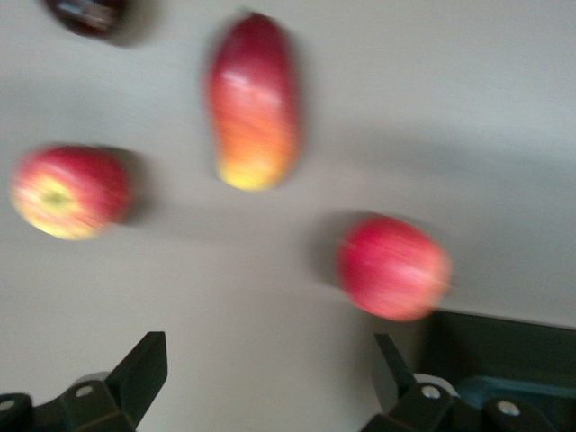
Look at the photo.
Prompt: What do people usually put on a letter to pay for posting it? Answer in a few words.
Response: A postage stamp

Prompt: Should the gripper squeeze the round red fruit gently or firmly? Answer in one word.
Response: Gently

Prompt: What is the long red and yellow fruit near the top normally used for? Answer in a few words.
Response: Eating as food

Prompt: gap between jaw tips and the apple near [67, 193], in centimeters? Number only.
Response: 18.8

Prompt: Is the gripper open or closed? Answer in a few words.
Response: It is open

